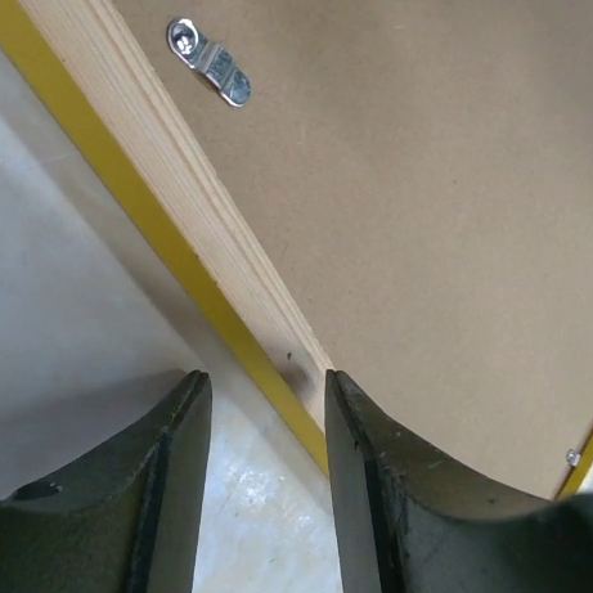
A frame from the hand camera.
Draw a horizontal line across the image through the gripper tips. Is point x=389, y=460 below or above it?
below
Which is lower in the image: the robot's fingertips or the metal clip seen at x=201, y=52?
the robot's fingertips
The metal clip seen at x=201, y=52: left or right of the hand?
left
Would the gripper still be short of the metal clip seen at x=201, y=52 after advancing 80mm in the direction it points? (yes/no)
no
